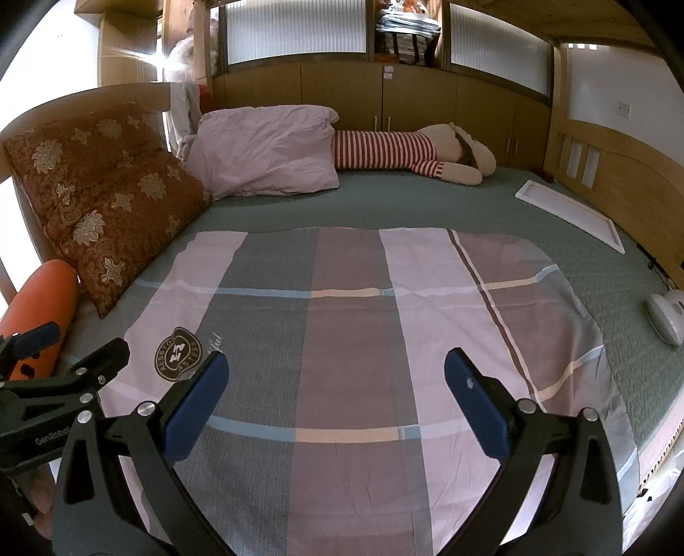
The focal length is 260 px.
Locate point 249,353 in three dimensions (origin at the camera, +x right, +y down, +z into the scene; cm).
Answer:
(-10.8, 9.0, 29.8)

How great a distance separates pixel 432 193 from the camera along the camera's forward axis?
0.722m

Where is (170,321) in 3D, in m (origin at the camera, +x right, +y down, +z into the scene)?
(-0.249, 0.064, 0.331)

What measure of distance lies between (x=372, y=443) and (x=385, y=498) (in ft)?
0.195

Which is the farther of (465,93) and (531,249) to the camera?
(465,93)

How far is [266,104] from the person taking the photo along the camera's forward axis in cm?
102.1

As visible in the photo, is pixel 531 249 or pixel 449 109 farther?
pixel 449 109

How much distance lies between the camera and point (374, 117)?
1073 millimetres

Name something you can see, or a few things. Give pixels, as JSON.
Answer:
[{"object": "fan", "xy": [664, 314]}]

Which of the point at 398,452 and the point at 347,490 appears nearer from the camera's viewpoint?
the point at 347,490

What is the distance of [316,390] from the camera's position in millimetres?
262

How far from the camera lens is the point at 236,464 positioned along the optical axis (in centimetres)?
19.0

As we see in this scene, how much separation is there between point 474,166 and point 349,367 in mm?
915

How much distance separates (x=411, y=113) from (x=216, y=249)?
1.097 meters

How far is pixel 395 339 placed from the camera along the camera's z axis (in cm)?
31.4

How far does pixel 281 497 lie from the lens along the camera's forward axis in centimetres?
16.8

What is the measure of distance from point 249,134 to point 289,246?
19.84 inches

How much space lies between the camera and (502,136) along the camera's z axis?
106.6 centimetres
